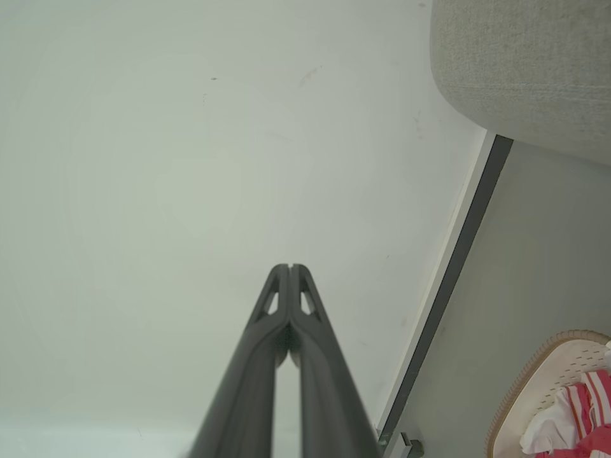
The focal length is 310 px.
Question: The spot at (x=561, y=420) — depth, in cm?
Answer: The depth is 38.9 cm.

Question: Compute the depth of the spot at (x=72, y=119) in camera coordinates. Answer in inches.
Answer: 21.7 in.

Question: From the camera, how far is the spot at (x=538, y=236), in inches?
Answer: Roughly 22.8 in from the viewpoint.

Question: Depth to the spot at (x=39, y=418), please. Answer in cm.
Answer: It's roughly 86.1 cm from the lens.

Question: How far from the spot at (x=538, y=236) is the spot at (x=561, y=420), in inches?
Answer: roughly 12.5 in

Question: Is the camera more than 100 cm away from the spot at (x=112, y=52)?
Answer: no

